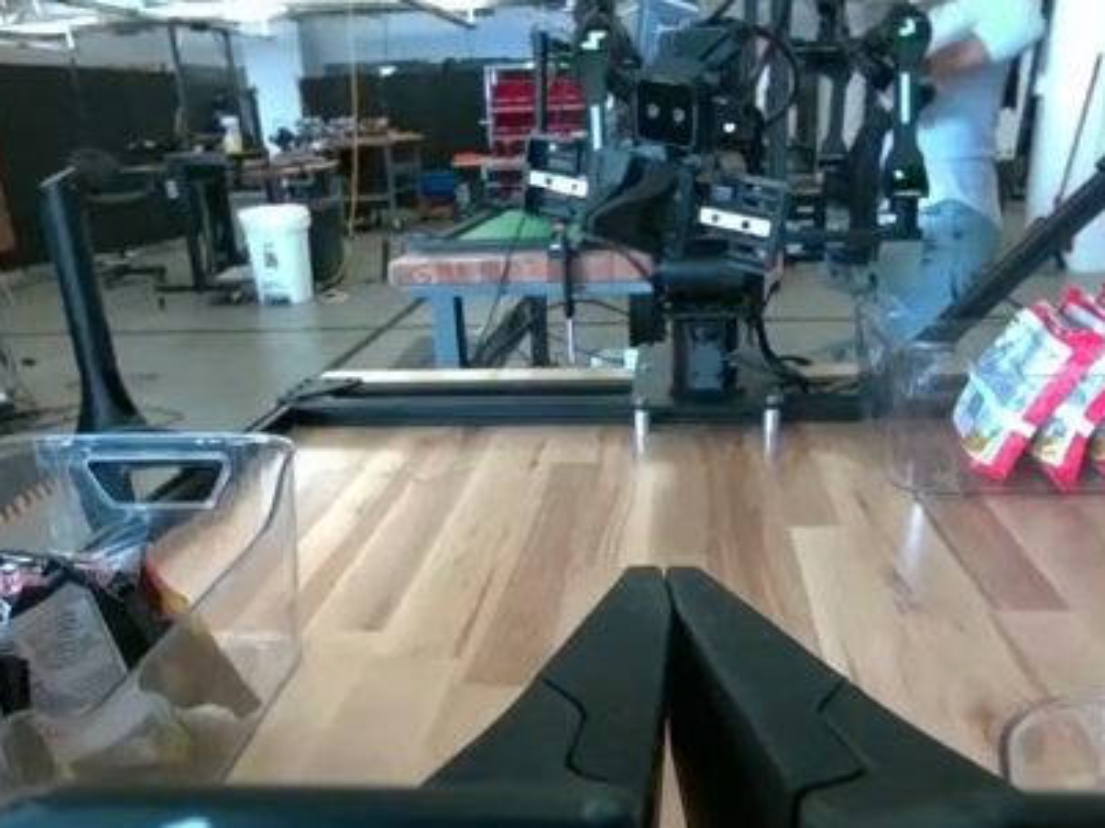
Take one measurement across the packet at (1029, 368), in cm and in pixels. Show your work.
Real size ≈ 10.1 cm
Edge pixels: (967, 450), (1064, 324)
Apparent size = √((1064 - 967)² + (450 - 324)²) = 159 px
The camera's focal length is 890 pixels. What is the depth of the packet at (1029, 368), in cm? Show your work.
Distance = focal length · real size / apparent size = 890 · 10.1 / 159 = 56.5 cm
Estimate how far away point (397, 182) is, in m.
5.52
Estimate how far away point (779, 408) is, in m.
0.73
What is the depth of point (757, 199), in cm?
56.3
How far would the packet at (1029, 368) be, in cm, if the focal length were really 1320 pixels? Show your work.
Distance = focal length · real size / apparent size = 1320 · 10.1 / 159 = 83.8 cm
